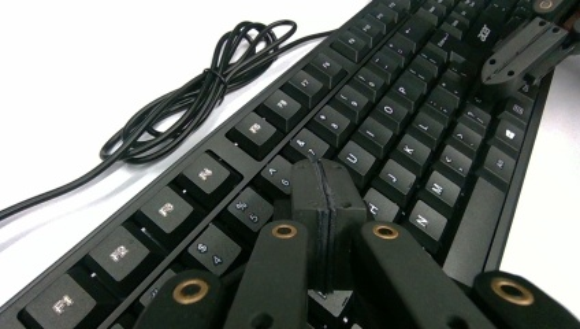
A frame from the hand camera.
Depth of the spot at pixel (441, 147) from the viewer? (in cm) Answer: Depth: 14.8 cm.
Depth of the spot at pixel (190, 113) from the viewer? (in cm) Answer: Depth: 14.0 cm.
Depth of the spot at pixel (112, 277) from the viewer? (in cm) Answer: Depth: 9.0 cm.
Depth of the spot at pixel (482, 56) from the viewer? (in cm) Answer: Depth: 19.2 cm.
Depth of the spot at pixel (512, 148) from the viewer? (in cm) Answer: Depth: 15.3 cm.
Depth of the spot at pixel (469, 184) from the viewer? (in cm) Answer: Depth: 13.9 cm.
